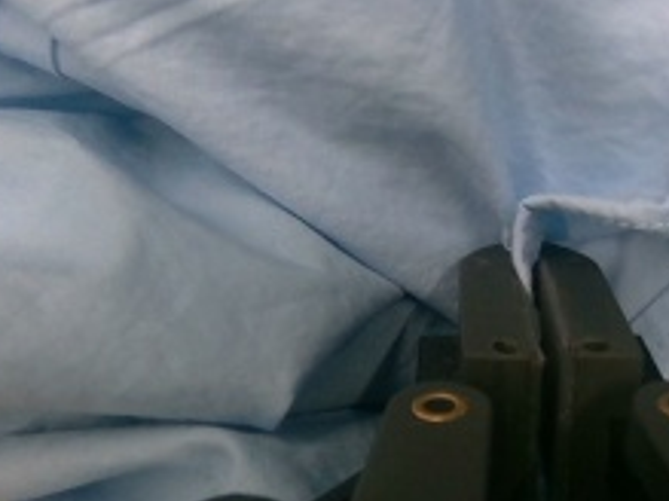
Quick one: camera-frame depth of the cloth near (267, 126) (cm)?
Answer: 9.9 centimetres
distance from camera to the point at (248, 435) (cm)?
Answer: 10.5 centimetres
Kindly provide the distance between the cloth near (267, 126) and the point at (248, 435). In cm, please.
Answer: 4.7 centimetres
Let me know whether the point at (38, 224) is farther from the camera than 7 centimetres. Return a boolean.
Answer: true
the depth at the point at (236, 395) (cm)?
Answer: 10.2 centimetres
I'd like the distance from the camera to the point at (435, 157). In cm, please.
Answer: 10.0 centimetres
